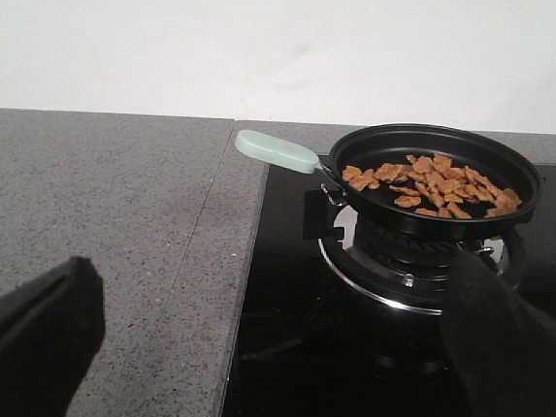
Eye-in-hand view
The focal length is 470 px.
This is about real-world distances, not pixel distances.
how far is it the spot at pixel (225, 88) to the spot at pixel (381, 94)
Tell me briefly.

It comes to 21.4 cm.

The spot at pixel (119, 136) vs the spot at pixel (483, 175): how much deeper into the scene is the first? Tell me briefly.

Looks like 20.2 cm.

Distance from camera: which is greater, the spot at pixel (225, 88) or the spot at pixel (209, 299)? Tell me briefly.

The spot at pixel (225, 88), it's more distant.

